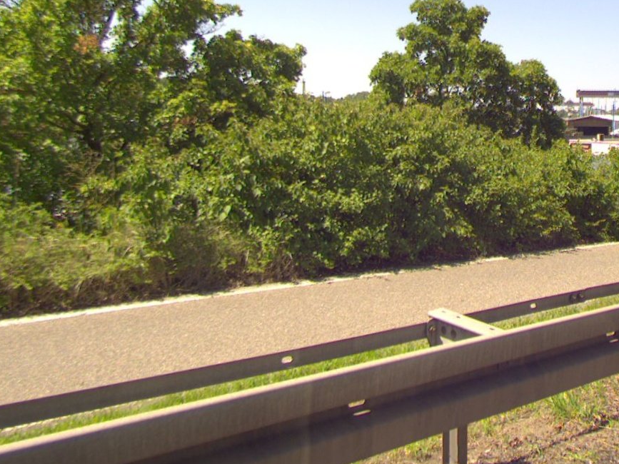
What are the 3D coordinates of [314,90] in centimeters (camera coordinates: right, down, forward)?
(6, -146, 764)

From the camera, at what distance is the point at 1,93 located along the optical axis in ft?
29.7

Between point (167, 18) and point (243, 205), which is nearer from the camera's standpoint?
point (243, 205)

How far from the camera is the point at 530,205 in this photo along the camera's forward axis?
8.22 metres

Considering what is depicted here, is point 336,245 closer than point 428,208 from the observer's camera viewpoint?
Yes

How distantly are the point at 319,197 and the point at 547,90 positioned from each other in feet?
36.4

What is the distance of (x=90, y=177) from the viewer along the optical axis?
23.5 ft

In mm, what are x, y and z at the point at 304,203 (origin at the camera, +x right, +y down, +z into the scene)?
(-32, -256, 6724)

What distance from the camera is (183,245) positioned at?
20.8ft

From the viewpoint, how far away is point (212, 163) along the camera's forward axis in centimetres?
697

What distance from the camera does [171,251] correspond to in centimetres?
618

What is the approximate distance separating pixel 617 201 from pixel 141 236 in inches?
259

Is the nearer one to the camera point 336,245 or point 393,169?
point 336,245

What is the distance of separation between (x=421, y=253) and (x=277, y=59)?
4.02 m

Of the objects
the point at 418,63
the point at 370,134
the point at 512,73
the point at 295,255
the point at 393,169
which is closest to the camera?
the point at 295,255

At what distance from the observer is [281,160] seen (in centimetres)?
705

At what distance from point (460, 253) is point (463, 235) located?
0.23 meters

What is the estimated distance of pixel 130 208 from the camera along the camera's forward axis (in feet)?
19.9

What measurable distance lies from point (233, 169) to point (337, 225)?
1.10 metres

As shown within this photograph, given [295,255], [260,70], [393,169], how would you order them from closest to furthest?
[295,255] → [393,169] → [260,70]

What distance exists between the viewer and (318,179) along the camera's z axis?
737 cm

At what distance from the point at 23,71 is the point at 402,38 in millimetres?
10571

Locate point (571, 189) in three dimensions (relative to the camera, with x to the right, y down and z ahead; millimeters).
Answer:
(3360, -490, 8727)
